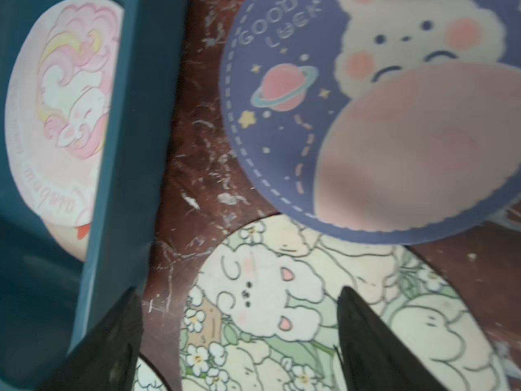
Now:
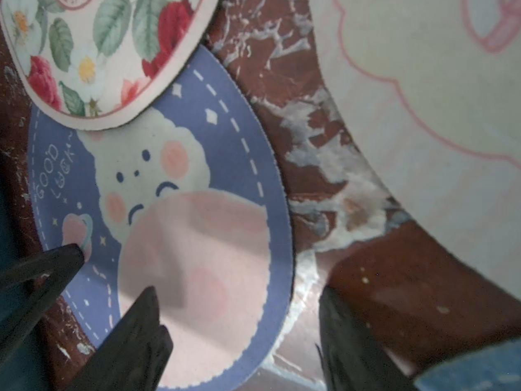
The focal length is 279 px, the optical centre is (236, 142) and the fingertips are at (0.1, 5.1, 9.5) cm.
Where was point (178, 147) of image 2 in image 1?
[473, 24]
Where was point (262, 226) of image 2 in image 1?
out of view
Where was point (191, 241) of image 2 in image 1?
[452, 103]
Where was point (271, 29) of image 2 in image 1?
out of view
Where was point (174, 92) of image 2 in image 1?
out of view
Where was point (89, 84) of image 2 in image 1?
out of view
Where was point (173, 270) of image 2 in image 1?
[414, 126]
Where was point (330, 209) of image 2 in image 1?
out of view
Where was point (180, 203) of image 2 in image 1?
[453, 71]
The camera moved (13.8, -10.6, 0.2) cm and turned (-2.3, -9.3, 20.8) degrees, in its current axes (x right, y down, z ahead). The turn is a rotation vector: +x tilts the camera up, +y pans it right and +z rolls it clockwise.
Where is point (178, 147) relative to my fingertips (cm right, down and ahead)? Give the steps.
Same point in image 1: (473, 24)
Lens distortion: small
With the camera's turn undone = (473, 24) rotated by (2.3, 9.3, -20.8) degrees = (496, -110)
Disparity in x = 496 - 178 = 318 px
Pixels from centre = 496 - 236 = 260 px
Depth = (focal length × move right - pixels from centre × move ahead) / disparity = (279 × 13.8 - 260 × 0.2) / 318 = (3850.2 - 52) / 318 = 3798.2 / 318 = 11.9 cm
Right of the camera = (x - centre x) × depth / focal length = (178 - 236) × 11.9 / 279 = -2.5 cm
Down from the camera = (y - centre y) × depth / focal length = (147 - 142) × 11.9 / 279 = 0.2 cm
From the fingertips = (right, down, depth) - fingertips = (-2.5, 0.2, 11.9) - (0.1, 5.1, 9.5) = (-2.6, -4.9, 2.4) cm
Is that point where the fingertips would close? no
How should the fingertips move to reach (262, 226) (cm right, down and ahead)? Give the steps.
Same point in image 1: out of view, so can't triangulate
Depth by eye ≈ 10.4 cm
Right of the camera ≈ 1.0 cm
Down from the camera ≈ 2.9 cm
From the fingertips = (right, down, depth) - fingertips = (1.0, 2.9, 10.4) - (0.1, 5.1, 9.5) = (0.9, -2.2, 0.9) cm
Is that point where the fingertips would close? no
